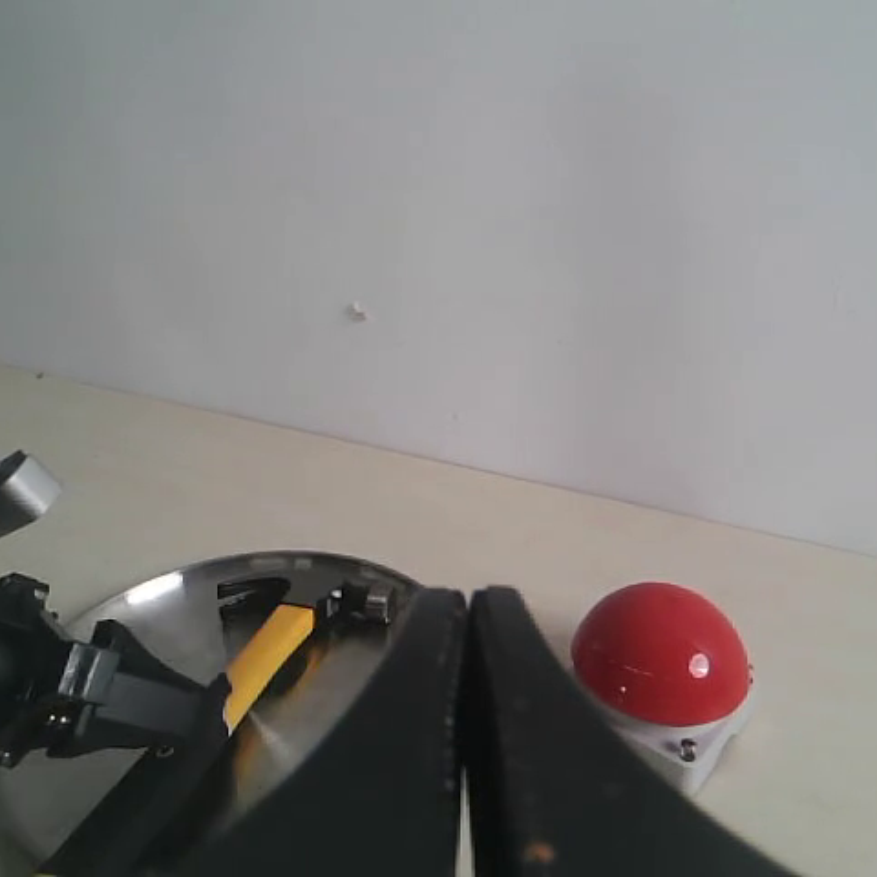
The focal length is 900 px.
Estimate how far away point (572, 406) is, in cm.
69.1
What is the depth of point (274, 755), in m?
0.47
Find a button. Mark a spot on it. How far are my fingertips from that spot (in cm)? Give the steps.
Where the fingertips would meet: pixel (474, 652), depth ≈ 12.0 cm
Button: pixel (662, 660), depth ≈ 45.0 cm
Ahead = object depth - fingertip depth = 45.0 - 12.0 = 33.0 cm
Right of the fingertips ≈ 9.8 cm
Down from the fingertips ≈ 9.6 cm
Total distance = sqrt(ahead^2 + right^2 + down^2) = sqrt(33.0^2 + 9.8^2 + 9.6^2) = 35.7 cm
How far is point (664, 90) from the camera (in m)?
0.56
